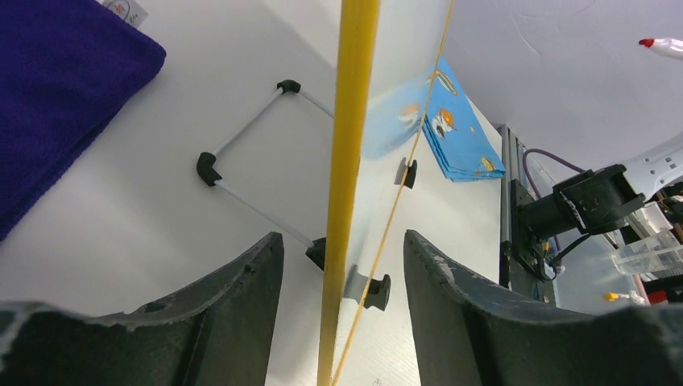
Query: how far forward must the claw go to be level with the marker
Reply in plain English.
Result: Estimated 9 centimeters.
Query: Before grasping the marker, should you move the gripper right? Answer yes or no.
Result: Yes
